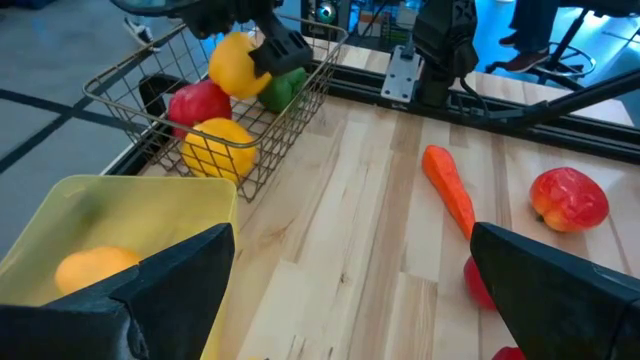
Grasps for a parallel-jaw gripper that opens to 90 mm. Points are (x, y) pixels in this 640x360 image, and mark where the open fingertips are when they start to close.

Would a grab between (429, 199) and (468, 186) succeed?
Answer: Yes

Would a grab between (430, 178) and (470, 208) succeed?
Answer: No

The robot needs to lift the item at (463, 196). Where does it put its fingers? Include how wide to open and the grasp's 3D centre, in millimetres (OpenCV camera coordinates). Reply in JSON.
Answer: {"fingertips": [[423, 193], [470, 189]], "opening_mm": 68, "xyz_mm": [167, 11, 433]}

